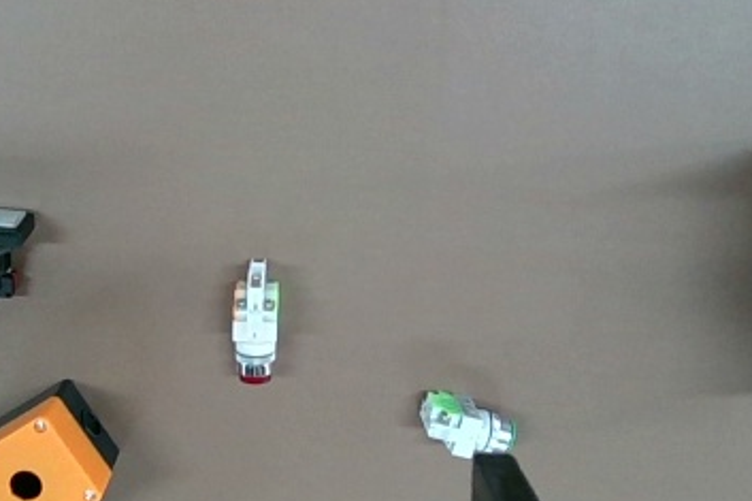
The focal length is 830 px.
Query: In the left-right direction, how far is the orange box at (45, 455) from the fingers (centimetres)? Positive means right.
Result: -14.6
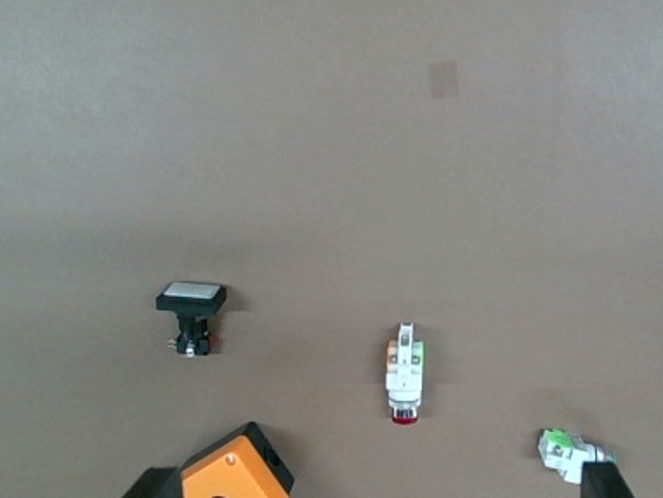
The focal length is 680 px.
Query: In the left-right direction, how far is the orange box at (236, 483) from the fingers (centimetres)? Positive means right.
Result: -14.4
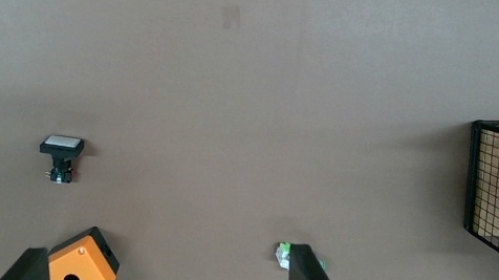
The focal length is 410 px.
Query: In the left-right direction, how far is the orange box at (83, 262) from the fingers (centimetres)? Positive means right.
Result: -13.2
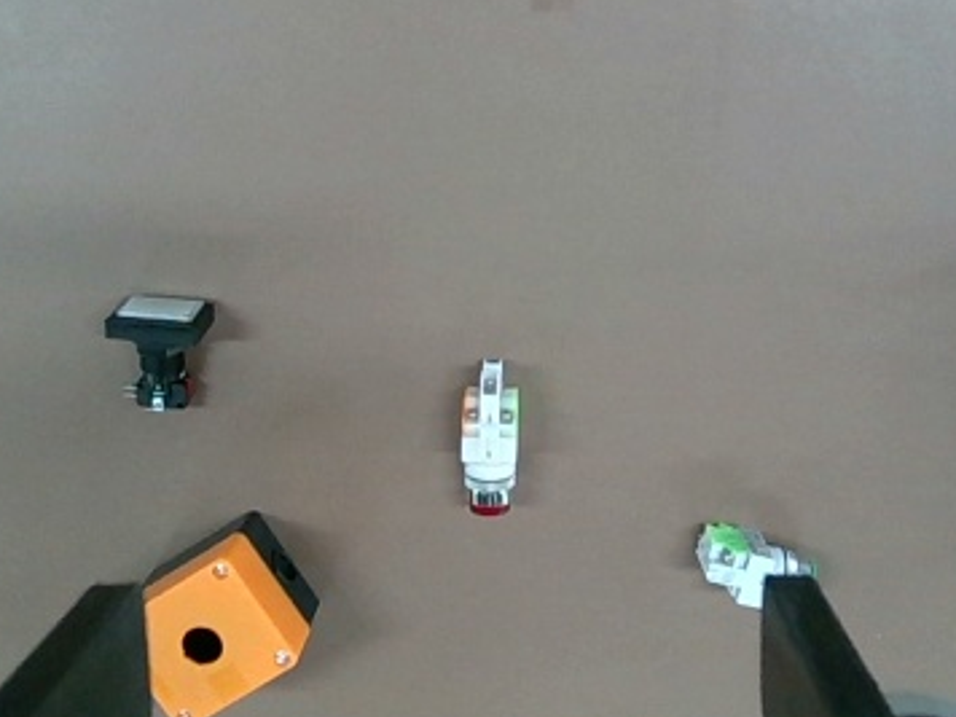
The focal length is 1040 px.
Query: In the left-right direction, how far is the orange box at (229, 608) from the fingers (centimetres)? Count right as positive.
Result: -14.4
